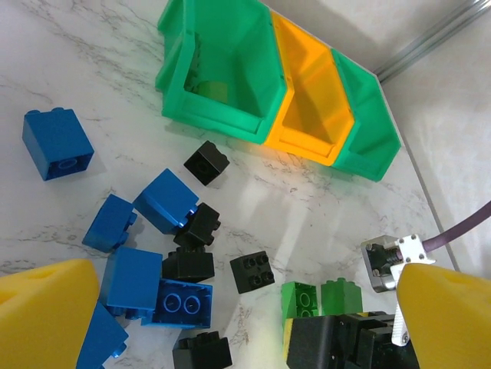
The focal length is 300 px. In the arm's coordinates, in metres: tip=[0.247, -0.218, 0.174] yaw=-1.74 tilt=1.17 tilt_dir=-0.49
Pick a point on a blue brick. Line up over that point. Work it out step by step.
Blue brick: pixel (57, 142)
Where the gripper would land: (120, 318)
Offset right in the picture: about -0.070 m
Offset up in the picture: about 0.106 m
Picture right, in the arm's axes = (cos(yaw), sin(yaw)) = (cos(-1.74), sin(-1.74)) = (-0.168, -0.986)
Picture up, in the arm's axes = (-sin(yaw), cos(yaw)) = (0.986, -0.168)
Move = offset right * picture right + offset up * picture up = -0.070 * (-0.168, -0.986) + 0.106 * (0.986, -0.168) = (0.116, 0.051) m
New position = tip + move = (0.247, -0.218) + (0.116, 0.051) = (0.363, -0.167) m
Length of the move = sqrt(0.116^2 + 0.051^2) = 0.127 m
Already lined up (within 0.02 m)? 0.127 >= 0.02, so no
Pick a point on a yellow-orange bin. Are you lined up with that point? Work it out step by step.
Yellow-orange bin: pixel (314, 122)
Where the gripper would land: (120, 318)
Offset right in the picture: about 0.214 m
Offset up in the picture: about 0.283 m
Picture right, in the arm's axes = (cos(yaw), sin(yaw)) = (cos(-1.74), sin(-1.74)) = (-0.168, -0.986)
Picture up, in the arm's axes = (-sin(yaw), cos(yaw)) = (0.986, -0.168)
Move = offset right * picture right + offset up * picture up = 0.214 * (-0.168, -0.986) + 0.283 * (0.986, -0.168) = (0.243, -0.259) m
New position = tip + move = (0.247, -0.218) + (0.243, -0.259) = (0.490, -0.477) m
Length of the move = sqrt(0.243^2 + (-0.259)^2) = 0.355 m
Lined up (within 0.02 m)? 0.355 >= 0.02, so no
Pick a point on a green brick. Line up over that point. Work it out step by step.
Green brick: pixel (299, 296)
Where the gripper would land: (120, 318)
Offset right in the picture: about 0.167 m
Offset up in the picture: about 0.036 m
Picture right, in the arm's axes = (cos(yaw), sin(yaw)) = (cos(-1.74), sin(-1.74)) = (-0.168, -0.986)
Picture up, in the arm's axes = (-sin(yaw), cos(yaw)) = (0.986, -0.168)
Move = offset right * picture right + offset up * picture up = 0.167 * (-0.168, -0.986) + 0.036 * (0.986, -0.168) = (0.007, -0.171) m
New position = tip + move = (0.247, -0.218) + (0.007, -0.171) = (0.254, -0.389) m
Length of the move = sqrt(0.007^2 + (-0.171)^2) = 0.171 m
Already lined up (within 0.02 m)? 0.171 >= 0.02, so no
